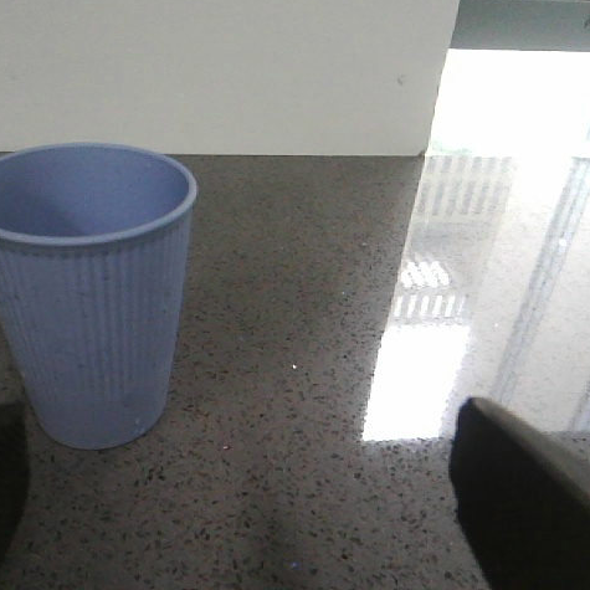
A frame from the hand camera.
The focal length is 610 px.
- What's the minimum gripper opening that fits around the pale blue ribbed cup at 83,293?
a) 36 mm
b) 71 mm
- b)
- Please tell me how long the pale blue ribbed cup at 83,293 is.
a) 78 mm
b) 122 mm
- b)
